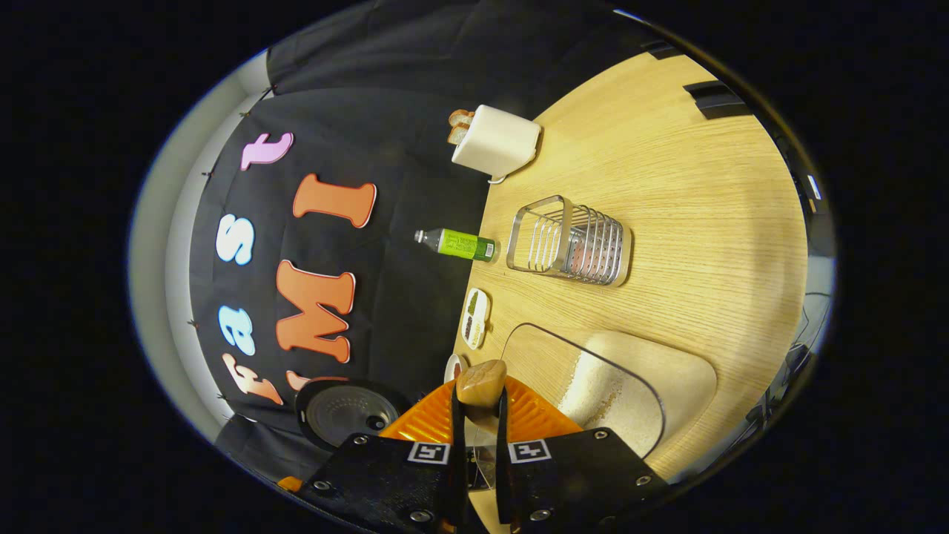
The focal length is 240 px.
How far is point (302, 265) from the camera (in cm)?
63.7
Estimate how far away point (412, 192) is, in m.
0.722
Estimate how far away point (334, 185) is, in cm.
63.6
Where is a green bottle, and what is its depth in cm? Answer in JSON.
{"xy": [456, 243], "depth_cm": 52.5}
